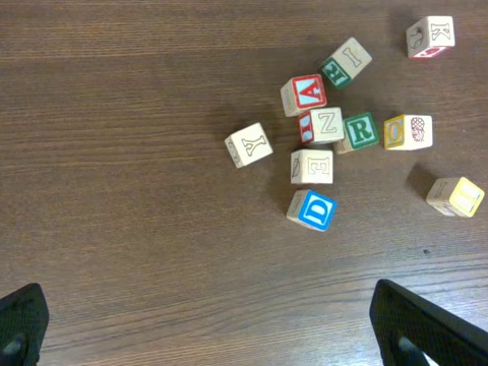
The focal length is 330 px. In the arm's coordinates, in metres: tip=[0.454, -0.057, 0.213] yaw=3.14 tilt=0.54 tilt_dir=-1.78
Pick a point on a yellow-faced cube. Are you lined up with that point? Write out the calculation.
Yellow-faced cube: at (408, 127)
Spot straight below the gripper: (181, 236)
Error right in the picture: about 0.217 m
Error up in the picture: about 0.105 m
Picture right, in the arm's axes = (cos(yaw), sin(yaw)) = (cos(3.14), sin(3.14)) = (-1.000, 0.002)
Picture up, in the arm's axes = (-sin(yaw), cos(yaw)) = (-0.002, -1.000)
Move = error right * picture right + error up * picture up = 0.217 * (-1.000, 0.002) + 0.105 * (-0.002, -1.000) = (-0.217, -0.105) m
New position = tip + move = (0.454, -0.057) + (-0.217, -0.105) = (0.237, -0.162) m
Length of the move = sqrt((-0.217)^2 + (-0.105)^2) = 0.241 m
Lined up (within 0.02 m)? 0.241 >= 0.02, so no
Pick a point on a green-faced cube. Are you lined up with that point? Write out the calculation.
Green-faced cube: at (349, 60)
Spot straight below the gripper: (181, 236)
Error right in the picture: about 0.156 m
Error up in the picture: about 0.168 m
Picture right, in the arm's axes = (cos(yaw), sin(yaw)) = (cos(3.14), sin(3.14)) = (-1.000, 0.002)
Picture up, in the arm's axes = (-sin(yaw), cos(yaw)) = (-0.002, -1.000)
Move = error right * picture right + error up * picture up = 0.156 * (-1.000, 0.002) + 0.168 * (-0.002, -1.000) = (-0.156, -0.168) m
New position = tip + move = (0.454, -0.057) + (-0.156, -0.168) = (0.298, -0.225) m
Length of the move = sqrt((-0.156)^2 + (-0.168)^2) = 0.229 m
Lined up (within 0.02 m)? 0.229 >= 0.02, so no
